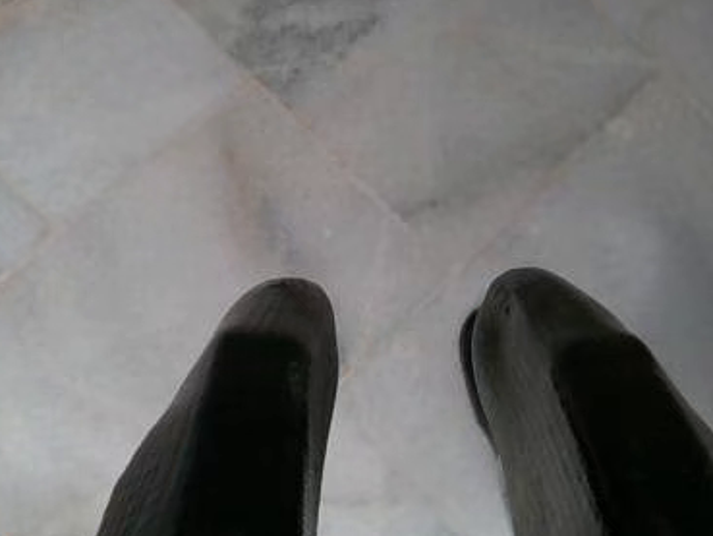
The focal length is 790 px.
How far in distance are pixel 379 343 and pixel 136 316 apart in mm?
223

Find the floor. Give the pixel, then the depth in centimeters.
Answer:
(113, 80), 71.4 centimeters

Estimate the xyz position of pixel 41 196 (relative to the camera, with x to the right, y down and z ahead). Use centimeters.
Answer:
(-29.5, -6.7, 71.8)

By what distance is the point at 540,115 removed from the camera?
669 mm

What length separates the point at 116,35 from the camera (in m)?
0.715

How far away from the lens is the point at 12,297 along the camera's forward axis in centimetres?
71.8

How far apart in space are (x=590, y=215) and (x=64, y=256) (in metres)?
0.473

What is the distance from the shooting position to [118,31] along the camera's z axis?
715mm

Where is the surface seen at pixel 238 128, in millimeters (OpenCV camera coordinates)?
(-107, -126, 698)

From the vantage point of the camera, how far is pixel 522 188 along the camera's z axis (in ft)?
2.191

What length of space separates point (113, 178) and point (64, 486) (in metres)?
0.284

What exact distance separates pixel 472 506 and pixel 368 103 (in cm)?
35.9

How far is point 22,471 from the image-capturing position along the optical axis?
0.712m

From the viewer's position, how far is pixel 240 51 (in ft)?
2.299

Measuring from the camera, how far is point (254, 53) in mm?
699
